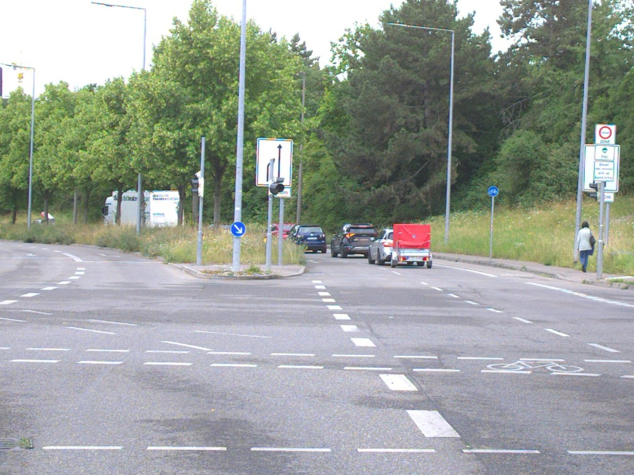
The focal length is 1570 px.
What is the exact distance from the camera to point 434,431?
11.4m

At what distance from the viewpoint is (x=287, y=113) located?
62608 mm

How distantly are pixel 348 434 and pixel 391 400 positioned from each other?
2270 mm

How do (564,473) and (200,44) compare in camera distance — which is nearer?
(564,473)

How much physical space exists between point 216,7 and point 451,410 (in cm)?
5160

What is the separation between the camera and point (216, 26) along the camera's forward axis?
62.9 meters

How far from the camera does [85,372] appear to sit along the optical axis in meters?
15.3

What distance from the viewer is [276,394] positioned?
13.5m

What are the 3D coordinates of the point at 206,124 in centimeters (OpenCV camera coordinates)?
(-431, -439, 6164)

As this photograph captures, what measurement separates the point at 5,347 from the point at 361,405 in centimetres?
680

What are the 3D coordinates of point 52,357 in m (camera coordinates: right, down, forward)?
(-2.90, 1.31, 17.22)

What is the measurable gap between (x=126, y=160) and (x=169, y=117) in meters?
17.8

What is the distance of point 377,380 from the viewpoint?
49.1 ft

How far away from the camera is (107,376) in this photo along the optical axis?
14.8 m

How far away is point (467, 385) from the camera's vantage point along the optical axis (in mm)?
14426

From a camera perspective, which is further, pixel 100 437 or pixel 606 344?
pixel 606 344

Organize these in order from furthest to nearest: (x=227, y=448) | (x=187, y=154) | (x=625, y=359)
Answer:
(x=187, y=154), (x=625, y=359), (x=227, y=448)

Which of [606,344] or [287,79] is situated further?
[287,79]

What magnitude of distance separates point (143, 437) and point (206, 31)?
172 ft

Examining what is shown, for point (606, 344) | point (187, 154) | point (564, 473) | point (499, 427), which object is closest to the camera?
point (564, 473)

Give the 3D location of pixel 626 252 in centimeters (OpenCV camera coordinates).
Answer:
(998, 49, 5076)

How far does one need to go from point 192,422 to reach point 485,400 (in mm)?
2958

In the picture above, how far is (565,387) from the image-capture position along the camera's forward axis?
14606mm
